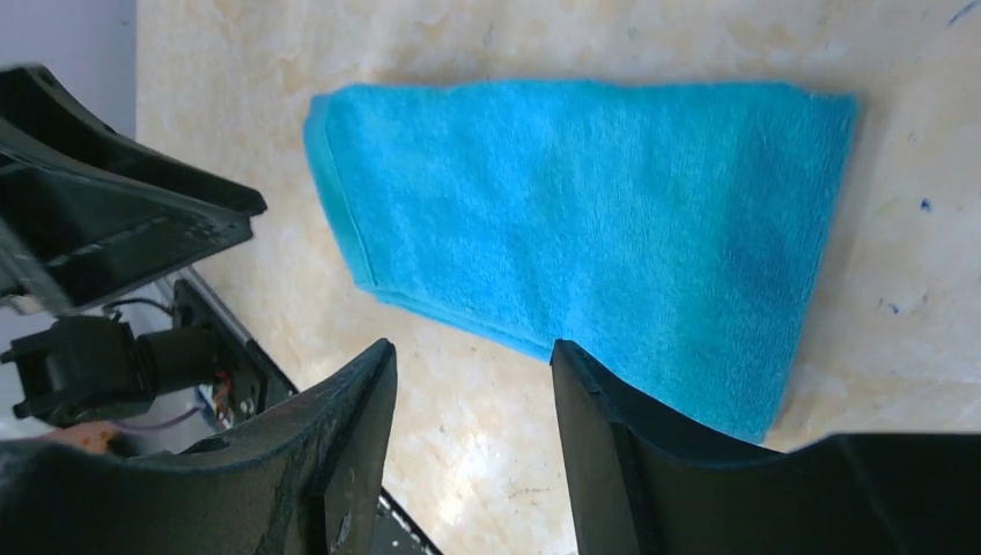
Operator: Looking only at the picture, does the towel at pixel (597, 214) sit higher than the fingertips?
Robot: Yes.
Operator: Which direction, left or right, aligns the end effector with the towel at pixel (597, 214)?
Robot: Right.
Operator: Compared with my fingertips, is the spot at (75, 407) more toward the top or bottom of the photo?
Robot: The spot at (75, 407) is closer to the bottom edge than the fingertips.
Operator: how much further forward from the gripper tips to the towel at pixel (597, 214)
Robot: 2.8 in ahead.
